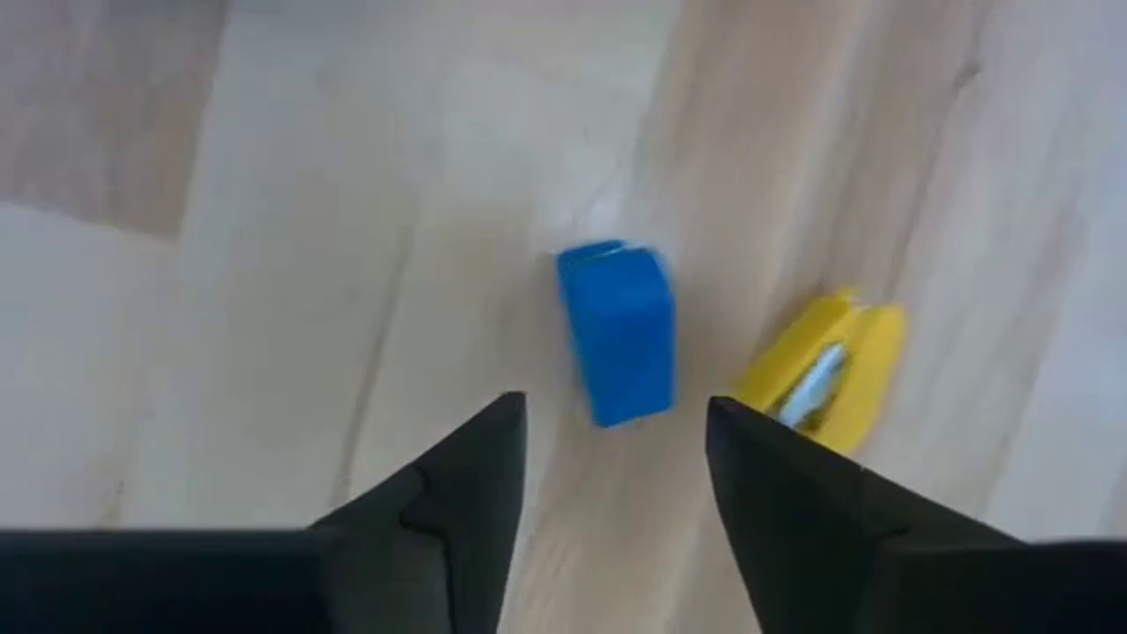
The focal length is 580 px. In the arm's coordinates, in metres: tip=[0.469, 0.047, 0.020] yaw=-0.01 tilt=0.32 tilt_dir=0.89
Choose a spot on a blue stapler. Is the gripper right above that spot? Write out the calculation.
Blue stapler: pixel (618, 331)
Going straight down, the gripper lands at: (604, 401)
Offset right in the image ≈ 0.002 m
Offset up in the image ≈ 0.015 m
Image right, in the arm's axes = (cos(yaw), sin(yaw)) = (cos(-0.01), sin(-0.01)) = (1.000, -0.010)
Image up, in the arm's axes = (-sin(yaw), cos(yaw)) = (0.010, 1.000)
Move = offset right · image right + offset up · image up = 0.002 · (1.000, -0.010) + 0.015 · (0.010, 1.000) = (0.002, 0.015) m
New position = tip + move = (0.469, 0.047) + (0.002, 0.015) = (0.471, 0.062) m
Length of the move = √(0.002² + 0.015²) = 0.015 m
Lined up (within 0.02 m)? 0.015 < 0.02, so yes
